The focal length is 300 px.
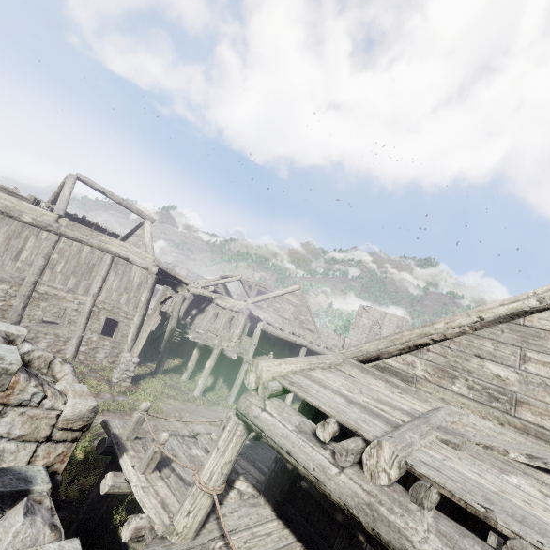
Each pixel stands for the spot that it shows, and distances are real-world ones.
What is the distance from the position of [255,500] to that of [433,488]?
13.4 feet

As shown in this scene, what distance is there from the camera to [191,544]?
447 centimetres

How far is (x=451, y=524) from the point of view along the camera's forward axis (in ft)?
9.23

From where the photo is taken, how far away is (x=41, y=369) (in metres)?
4.87

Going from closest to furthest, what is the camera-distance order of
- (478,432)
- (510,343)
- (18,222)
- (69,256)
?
(478,432), (510,343), (18,222), (69,256)

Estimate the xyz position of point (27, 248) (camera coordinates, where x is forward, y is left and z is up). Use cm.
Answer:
(1301, 1047, 113)

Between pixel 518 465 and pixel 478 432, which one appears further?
pixel 478 432

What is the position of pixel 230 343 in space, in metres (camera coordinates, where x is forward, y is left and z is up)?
(20.46, 2.96, -4.59)

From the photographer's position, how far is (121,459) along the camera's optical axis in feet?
18.6

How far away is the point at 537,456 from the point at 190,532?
4.73 metres

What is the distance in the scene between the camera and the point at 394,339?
5991mm

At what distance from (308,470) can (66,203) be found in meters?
16.7

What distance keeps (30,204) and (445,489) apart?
16461mm

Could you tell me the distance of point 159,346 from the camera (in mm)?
22580

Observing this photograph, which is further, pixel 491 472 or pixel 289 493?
pixel 289 493

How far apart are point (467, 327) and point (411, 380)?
4.67ft

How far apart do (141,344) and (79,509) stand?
326 inches

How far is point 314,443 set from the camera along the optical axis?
3894 millimetres

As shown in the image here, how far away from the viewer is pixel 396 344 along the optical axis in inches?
234

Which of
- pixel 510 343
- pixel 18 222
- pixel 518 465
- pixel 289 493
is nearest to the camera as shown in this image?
pixel 518 465

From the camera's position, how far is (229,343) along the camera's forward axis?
20458 millimetres

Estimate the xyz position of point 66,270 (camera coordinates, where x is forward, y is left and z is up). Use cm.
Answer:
(1399, 951, 19)

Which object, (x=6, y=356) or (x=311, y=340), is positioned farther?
(x=311, y=340)
